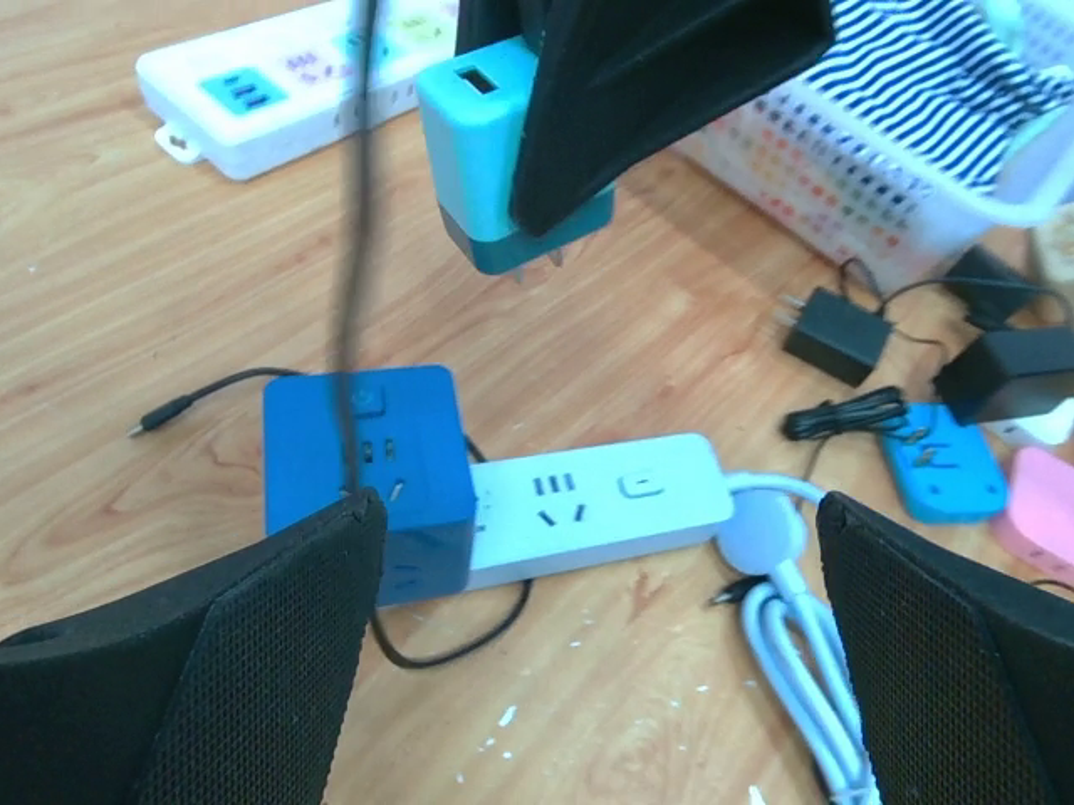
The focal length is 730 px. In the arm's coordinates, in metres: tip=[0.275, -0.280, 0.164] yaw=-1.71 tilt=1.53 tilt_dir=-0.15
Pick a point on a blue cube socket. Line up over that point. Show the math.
Blue cube socket: at (475, 88)
Spot straight below the gripper: (507, 704)
Offset right in the picture ~ -0.036 m
Offset up in the picture ~ 0.073 m
Picture right, in the arm's axes = (cos(yaw), sin(yaw)) = (cos(-1.71), sin(-1.71)) = (-0.139, -0.990)
Picture up, in the arm's axes = (-sin(yaw), cos(yaw)) = (0.990, -0.139)
Move = offset right * picture right + offset up * picture up = -0.036 * (-0.139, -0.990) + 0.073 * (0.990, -0.139) = (0.077, 0.025) m
New position = tip + move = (0.275, -0.280) + (0.077, 0.025) = (0.352, -0.255) m
Length of the move = sqrt(0.077**2 + 0.025**2) = 0.081 m
Lined up to begin with (within 0.02 m)? 0.081 >= 0.02, so no
